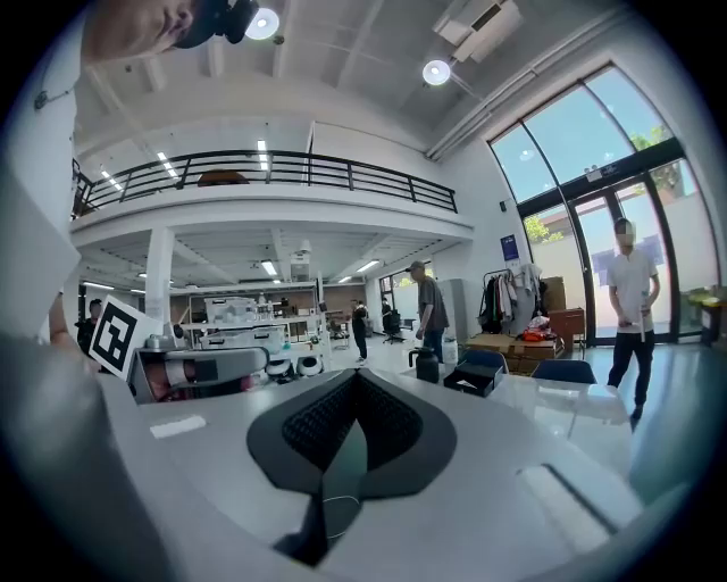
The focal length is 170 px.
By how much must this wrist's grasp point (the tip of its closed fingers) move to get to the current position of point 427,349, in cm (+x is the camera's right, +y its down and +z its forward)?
(38.9, 31.3, 82.5)

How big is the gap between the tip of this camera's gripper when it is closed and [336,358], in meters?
4.598

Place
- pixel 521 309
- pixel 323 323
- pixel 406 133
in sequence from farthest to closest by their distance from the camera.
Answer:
pixel 406 133 → pixel 521 309 → pixel 323 323

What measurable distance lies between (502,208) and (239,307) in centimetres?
444.2

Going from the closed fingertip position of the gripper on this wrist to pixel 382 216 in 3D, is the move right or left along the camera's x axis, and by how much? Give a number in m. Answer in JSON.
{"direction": "right", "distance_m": 0.307}

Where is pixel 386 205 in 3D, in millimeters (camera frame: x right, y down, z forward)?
(368, -1191, 2377)

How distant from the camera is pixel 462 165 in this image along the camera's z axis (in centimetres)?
317.3

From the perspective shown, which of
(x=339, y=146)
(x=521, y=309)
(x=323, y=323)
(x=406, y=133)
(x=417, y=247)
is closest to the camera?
(x=323, y=323)

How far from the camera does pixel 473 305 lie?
3369 millimetres

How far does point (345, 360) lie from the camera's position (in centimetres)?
407.2

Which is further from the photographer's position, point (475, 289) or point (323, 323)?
point (475, 289)

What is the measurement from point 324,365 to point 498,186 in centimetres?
433.4

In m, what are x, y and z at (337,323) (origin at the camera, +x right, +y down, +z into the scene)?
(-0.828, 1.291, 5.909)

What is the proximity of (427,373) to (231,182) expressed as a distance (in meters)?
3.102

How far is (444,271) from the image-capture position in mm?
4089

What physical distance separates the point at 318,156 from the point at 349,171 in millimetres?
548

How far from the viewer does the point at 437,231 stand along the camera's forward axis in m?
2.837

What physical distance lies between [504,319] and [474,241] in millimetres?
1749

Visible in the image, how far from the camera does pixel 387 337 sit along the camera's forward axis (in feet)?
20.161

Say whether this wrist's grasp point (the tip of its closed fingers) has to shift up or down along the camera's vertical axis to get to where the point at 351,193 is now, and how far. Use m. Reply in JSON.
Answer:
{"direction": "up", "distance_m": 1.310}

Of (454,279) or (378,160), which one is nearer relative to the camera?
(378,160)

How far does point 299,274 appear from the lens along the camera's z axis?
2.073 meters

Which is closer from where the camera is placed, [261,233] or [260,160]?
[260,160]

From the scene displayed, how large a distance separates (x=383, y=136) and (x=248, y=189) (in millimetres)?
3209

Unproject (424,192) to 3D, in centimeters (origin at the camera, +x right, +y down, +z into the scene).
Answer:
(130.0, -194.8, 321.4)

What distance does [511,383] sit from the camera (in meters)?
0.655

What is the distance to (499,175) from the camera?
2.493 metres
